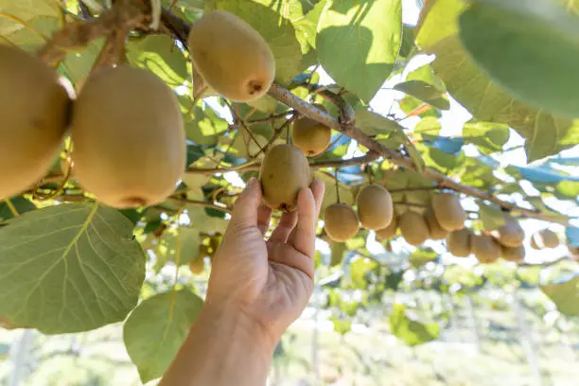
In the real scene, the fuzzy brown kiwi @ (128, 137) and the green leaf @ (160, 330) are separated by 34.9cm, point to point.
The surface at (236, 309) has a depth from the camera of 43.6cm.
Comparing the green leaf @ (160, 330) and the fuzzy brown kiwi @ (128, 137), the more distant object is the green leaf.
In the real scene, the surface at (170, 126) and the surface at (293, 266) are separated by 26.0cm, point to point.
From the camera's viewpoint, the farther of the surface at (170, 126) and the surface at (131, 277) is the surface at (131, 277).
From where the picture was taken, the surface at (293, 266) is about 49.9cm away.
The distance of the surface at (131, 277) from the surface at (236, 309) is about 9.0cm.
